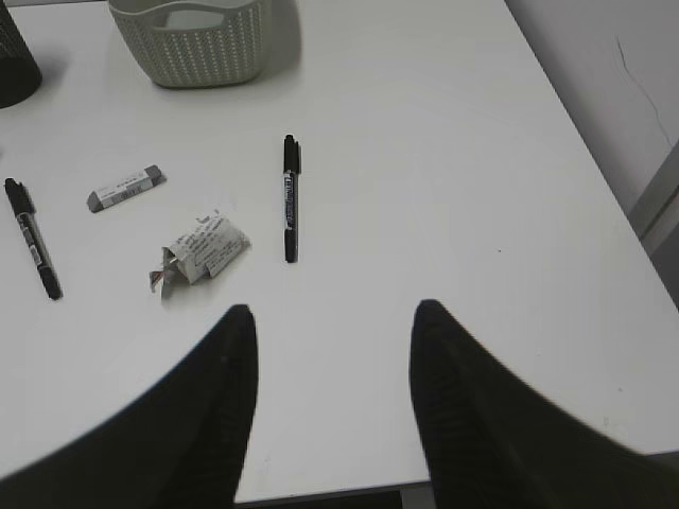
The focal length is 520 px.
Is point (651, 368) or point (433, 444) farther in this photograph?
point (651, 368)

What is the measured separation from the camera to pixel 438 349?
96mm

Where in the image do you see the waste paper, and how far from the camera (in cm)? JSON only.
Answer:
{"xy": [202, 250], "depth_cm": 37.5}

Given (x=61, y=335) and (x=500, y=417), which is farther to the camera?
(x=61, y=335)

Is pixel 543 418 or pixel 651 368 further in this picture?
pixel 651 368

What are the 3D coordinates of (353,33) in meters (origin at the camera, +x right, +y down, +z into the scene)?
(0.014, -0.230, 0.595)

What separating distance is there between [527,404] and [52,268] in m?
0.411

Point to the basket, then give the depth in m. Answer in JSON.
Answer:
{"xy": [191, 40], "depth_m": 0.484}

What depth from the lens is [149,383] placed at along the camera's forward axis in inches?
13.72

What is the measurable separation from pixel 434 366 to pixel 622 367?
311mm

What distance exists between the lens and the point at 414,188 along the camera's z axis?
45.2 cm

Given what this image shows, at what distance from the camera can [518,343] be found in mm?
364

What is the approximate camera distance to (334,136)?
1.619 feet

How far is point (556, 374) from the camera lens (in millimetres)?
350

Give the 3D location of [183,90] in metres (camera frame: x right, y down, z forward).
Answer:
(-0.163, -0.149, 0.537)

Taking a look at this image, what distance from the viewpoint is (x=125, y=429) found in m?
0.072

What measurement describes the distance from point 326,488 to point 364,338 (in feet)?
0.323

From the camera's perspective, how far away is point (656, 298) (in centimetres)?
38.5

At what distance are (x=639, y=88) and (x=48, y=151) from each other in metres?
0.533
